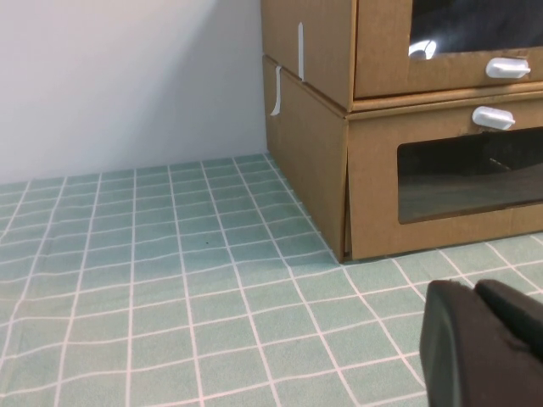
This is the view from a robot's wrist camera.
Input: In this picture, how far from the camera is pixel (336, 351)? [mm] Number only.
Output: 375
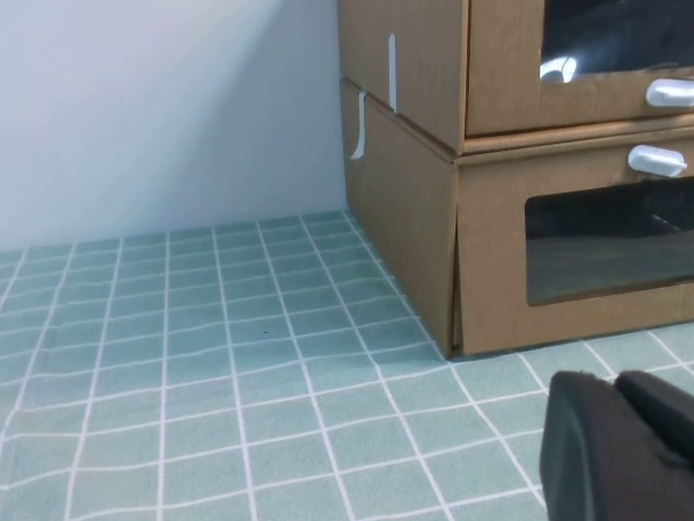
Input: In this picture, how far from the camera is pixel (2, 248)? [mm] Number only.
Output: 714
